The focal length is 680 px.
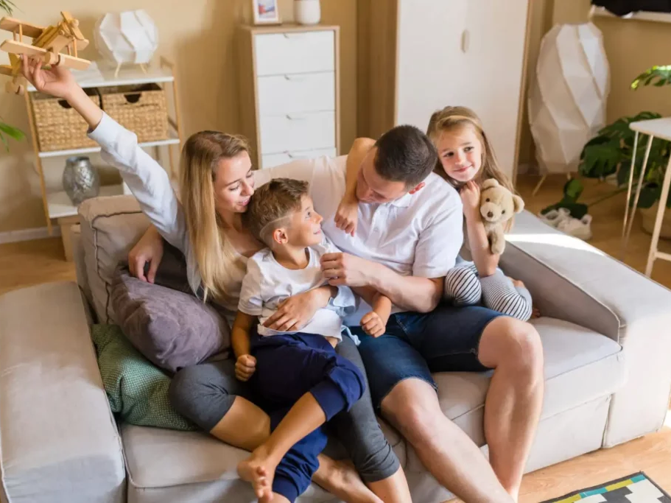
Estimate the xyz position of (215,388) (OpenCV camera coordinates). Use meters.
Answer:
(-0.26, 0.29, 1.46)

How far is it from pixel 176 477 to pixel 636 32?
3442 mm

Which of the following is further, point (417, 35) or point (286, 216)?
point (417, 35)

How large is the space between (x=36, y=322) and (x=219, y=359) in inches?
18.9

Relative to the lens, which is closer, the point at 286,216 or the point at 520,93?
the point at 286,216

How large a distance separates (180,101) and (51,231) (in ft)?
2.96

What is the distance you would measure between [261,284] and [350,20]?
7.92 ft

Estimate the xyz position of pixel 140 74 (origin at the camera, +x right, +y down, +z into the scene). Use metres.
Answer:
(-0.87, -0.78, 3.01)

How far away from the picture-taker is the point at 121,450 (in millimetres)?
1347

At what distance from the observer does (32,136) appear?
9.57 feet

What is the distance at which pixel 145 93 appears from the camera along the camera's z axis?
3.00 meters

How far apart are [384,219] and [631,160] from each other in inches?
71.0

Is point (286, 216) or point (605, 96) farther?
point (605, 96)

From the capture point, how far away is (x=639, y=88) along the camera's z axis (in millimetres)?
3719

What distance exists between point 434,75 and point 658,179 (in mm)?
1157

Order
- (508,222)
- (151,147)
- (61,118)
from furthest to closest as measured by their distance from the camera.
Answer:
(151,147)
(61,118)
(508,222)

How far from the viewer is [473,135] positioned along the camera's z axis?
5.84 ft

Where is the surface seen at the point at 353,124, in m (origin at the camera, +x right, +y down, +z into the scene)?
(0.10, -0.71, 3.83)

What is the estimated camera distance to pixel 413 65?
3360mm

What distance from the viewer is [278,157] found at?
3313 mm

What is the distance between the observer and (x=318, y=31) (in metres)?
3.15

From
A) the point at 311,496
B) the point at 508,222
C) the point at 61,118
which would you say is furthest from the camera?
the point at 61,118

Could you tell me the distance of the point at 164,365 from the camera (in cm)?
151
